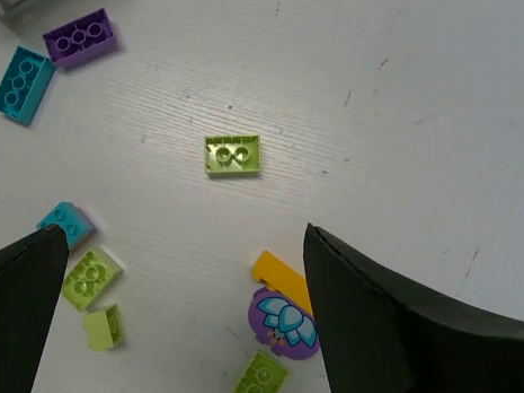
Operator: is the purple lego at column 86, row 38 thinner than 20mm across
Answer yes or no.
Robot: No.
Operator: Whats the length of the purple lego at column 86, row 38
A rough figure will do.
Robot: around 62mm
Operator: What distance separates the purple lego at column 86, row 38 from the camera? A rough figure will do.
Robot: The camera is 400mm from the purple lego at column 86, row 38.
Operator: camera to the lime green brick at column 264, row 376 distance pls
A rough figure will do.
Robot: It's about 361mm away.
